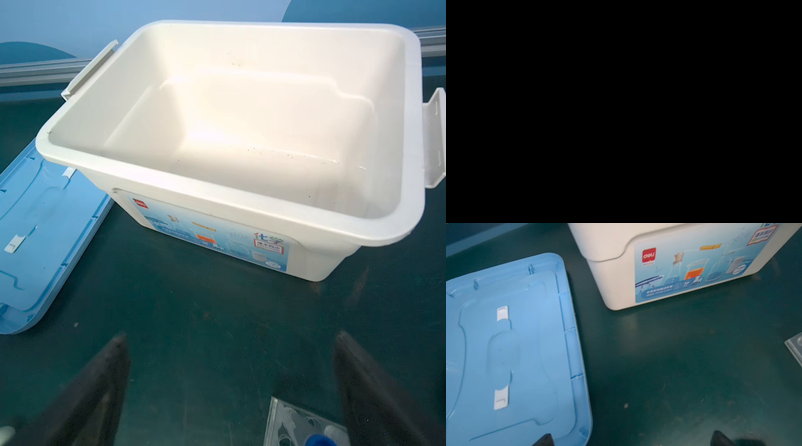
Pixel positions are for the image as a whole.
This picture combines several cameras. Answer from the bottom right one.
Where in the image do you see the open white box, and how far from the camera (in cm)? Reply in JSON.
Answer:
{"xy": [677, 255], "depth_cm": 18.1}

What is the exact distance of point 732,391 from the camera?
0.641ft

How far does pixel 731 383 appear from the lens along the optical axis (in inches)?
7.85

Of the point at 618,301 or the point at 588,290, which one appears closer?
the point at 618,301

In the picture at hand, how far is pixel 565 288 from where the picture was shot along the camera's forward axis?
28.6 centimetres

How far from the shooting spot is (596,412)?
0.202 meters

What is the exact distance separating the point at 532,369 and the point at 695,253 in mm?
254

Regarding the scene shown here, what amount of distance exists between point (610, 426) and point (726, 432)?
0.141m

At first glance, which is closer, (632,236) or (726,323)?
(632,236)

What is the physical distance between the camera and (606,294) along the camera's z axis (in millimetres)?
222

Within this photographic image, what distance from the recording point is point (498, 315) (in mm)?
277

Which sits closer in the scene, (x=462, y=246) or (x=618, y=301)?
(x=618, y=301)

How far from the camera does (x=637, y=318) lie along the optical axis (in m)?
0.253

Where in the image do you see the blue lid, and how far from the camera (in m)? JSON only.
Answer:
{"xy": [502, 364], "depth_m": 0.236}

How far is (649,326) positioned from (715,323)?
0.329 feet

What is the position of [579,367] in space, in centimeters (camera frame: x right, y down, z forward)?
(-6.2, 4.6, 22.4)

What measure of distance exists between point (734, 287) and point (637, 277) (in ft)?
0.580

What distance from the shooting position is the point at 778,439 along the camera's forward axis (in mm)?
169

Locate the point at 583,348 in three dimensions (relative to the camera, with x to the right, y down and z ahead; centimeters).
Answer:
(-6.0, 2.1, 24.1)

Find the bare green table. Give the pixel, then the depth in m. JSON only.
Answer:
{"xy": [677, 364], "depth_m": 0.217}
